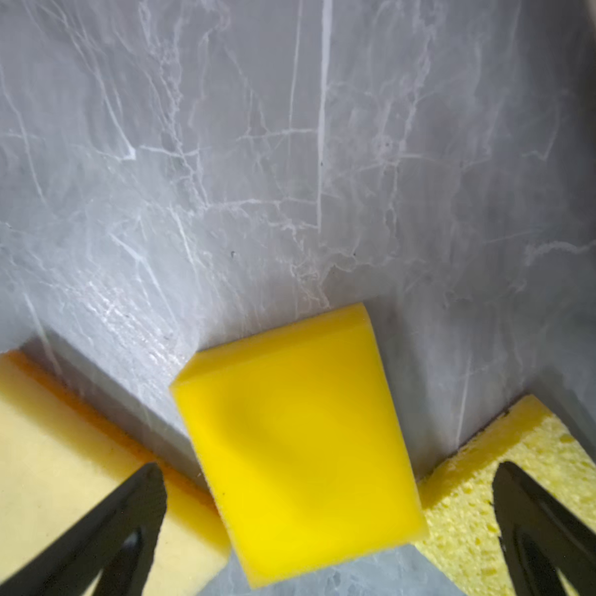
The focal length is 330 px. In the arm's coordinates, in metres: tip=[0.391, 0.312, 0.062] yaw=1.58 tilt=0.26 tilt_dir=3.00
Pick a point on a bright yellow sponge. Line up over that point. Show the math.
Bright yellow sponge: at (301, 443)
Spot straight below the gripper: (328, 425)
Gap right in the image ≈ -0.010 m
Gap up in the image ≈ -0.007 m
Image right, in the arm's axes = (cos(yaw), sin(yaw)) = (cos(1.58), sin(1.58)) = (-0.009, 1.000)
Image up, in the arm's axes = (-sin(yaw), cos(yaw)) = (-1.000, -0.009)
Move = gap right × image right + gap up × image up = -0.010 × (-0.009, 1.000) + (-0.007) × (-1.000, -0.009) = (0.007, -0.010) m
Target = tip + move = (0.391, 0.312) + (0.007, -0.010) = (0.398, 0.302) m
Distance to move = √(0.007² + (-0.010)²) = 0.012 m
Lined up before moving (within 0.02 m)? 0.012 < 0.02, so yes
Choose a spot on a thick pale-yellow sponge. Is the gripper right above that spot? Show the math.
Thick pale-yellow sponge: at (18, 454)
Spot straight below the gripper: (328, 425)
Gap right in the image ≈ -0.113 m
Gap up in the image ≈ -0.011 m
Image right, in the arm's axes = (cos(yaw), sin(yaw)) = (cos(1.58), sin(1.58)) = (-0.009, 1.000)
Image up, in the arm's axes = (-sin(yaw), cos(yaw)) = (-1.000, -0.009)
Move = gap right × image right + gap up × image up = -0.113 × (-0.009, 1.000) + (-0.011) × (-1.000, -0.009) = (0.012, -0.113) m
Target = tip + move = (0.391, 0.312) + (0.012, -0.113) = (0.403, 0.199) m
Distance to move = √(0.012² + (-0.113)²) = 0.114 m
Lined up (within 0.02 m)? 0.114 ≥ 0.02, so no
